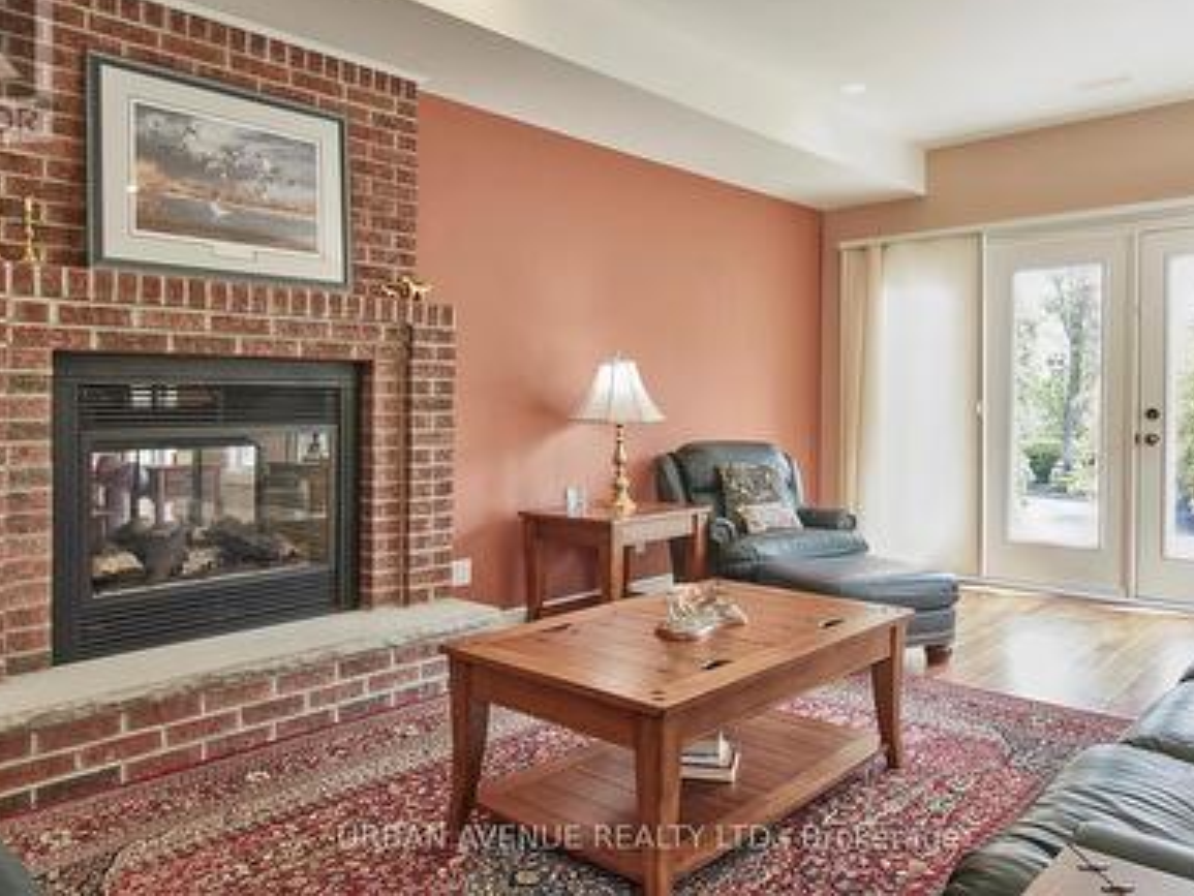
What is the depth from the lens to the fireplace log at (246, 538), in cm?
341.8
